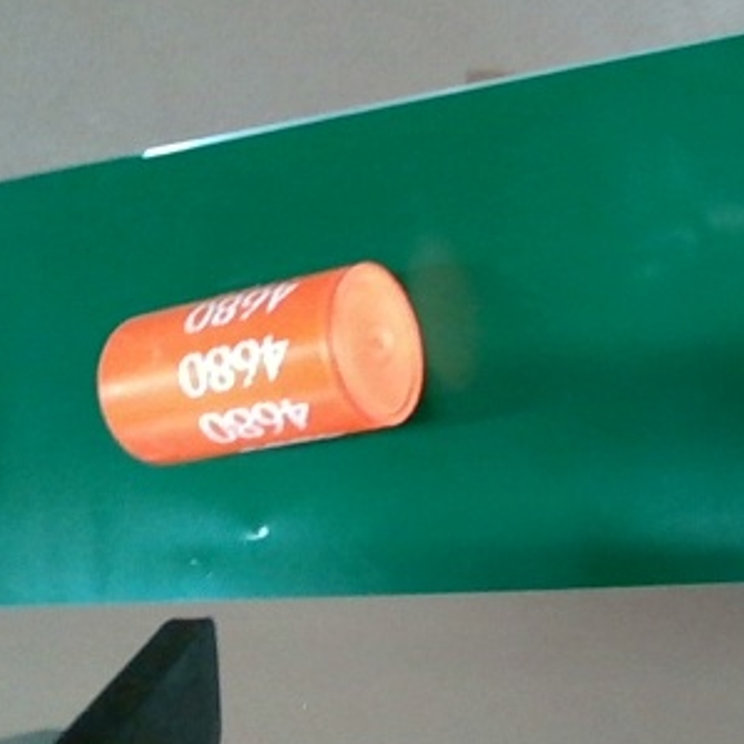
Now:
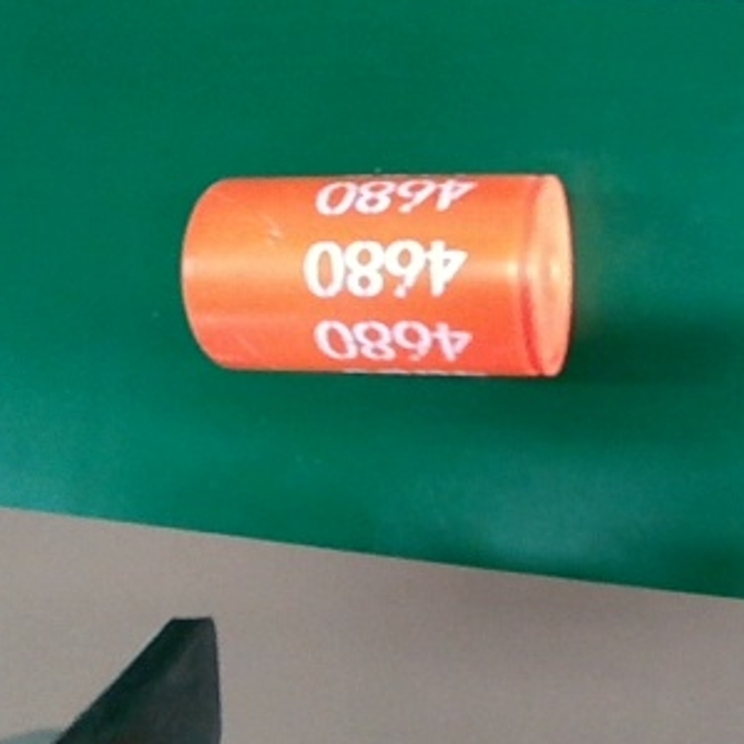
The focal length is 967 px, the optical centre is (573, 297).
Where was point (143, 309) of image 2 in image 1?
hidden
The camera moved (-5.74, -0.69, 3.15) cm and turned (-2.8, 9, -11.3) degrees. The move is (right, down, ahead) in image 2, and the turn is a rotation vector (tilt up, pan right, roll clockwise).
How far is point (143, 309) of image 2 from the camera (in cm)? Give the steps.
Match in image 1: hidden, so can't triangulate
Depth by eye ≈ 25.7 cm
